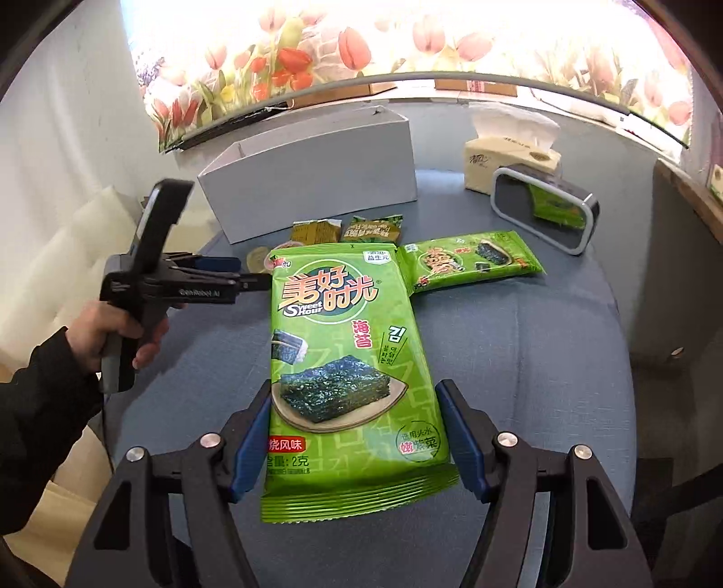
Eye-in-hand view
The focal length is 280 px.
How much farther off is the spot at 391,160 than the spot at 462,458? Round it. 24cm
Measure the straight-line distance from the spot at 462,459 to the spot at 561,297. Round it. 22cm
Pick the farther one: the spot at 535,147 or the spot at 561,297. the spot at 535,147
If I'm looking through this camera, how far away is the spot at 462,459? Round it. 8cm
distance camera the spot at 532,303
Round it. 22cm
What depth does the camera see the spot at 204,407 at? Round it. 21cm
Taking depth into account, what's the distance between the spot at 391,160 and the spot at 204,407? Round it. 35cm
